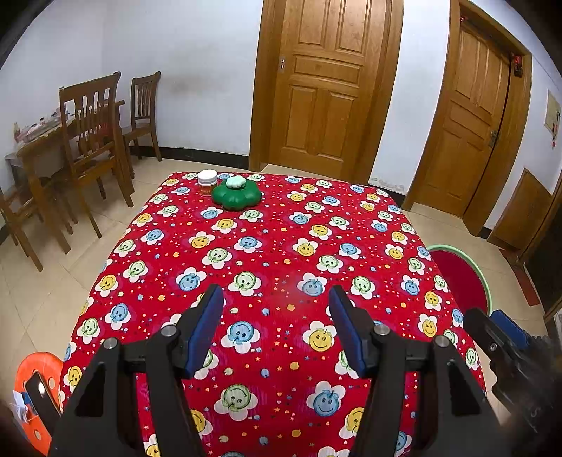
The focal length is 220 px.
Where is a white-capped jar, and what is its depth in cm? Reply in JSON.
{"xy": [207, 180], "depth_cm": 39.7}
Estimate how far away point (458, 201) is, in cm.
159.0
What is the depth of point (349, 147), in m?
1.62
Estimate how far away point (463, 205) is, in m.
1.59
